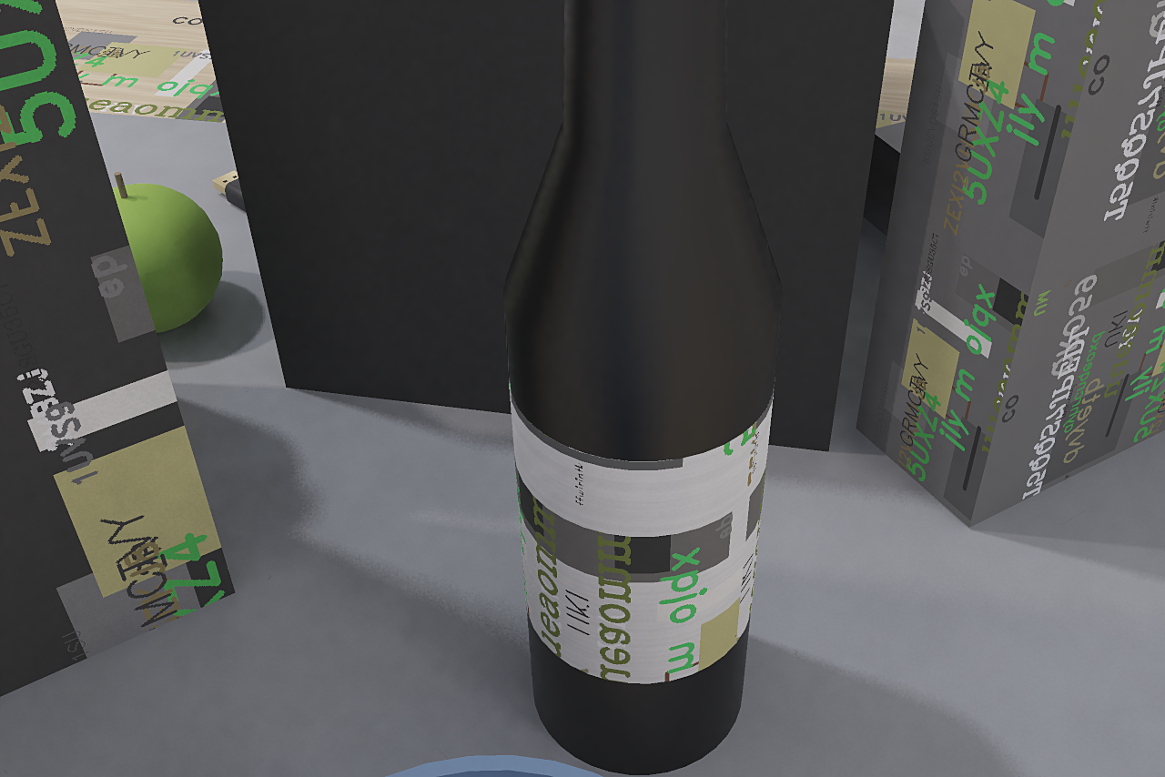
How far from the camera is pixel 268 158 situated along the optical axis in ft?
1.29

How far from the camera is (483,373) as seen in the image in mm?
434

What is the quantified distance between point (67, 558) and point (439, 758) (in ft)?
0.38

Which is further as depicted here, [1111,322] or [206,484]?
[206,484]

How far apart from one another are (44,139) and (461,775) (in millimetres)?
170

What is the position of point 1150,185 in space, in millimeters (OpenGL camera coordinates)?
(156, 56, -337)

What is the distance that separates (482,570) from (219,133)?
0.33 m

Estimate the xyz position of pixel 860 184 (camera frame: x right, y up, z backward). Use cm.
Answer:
(8.1, 6.0, -35.8)

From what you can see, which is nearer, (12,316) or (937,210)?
(12,316)

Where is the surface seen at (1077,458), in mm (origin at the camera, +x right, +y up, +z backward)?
(164, -23, -407)

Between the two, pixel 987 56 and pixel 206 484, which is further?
pixel 206 484

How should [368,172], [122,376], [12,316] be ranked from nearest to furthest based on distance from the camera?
[12,316] → [122,376] → [368,172]

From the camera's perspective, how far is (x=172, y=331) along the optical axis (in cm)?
48.7

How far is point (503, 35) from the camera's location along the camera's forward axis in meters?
0.35

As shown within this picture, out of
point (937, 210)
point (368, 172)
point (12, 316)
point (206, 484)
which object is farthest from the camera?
point (206, 484)

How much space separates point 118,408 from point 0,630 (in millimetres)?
75

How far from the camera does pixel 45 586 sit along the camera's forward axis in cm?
34.0

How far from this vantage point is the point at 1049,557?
38.6 centimetres

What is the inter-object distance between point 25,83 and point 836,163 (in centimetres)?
21.4

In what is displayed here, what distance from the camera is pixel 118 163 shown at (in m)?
0.59

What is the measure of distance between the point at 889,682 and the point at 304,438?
8.50 inches

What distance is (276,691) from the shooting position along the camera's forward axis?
13.88 inches

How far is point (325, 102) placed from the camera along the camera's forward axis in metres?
0.38
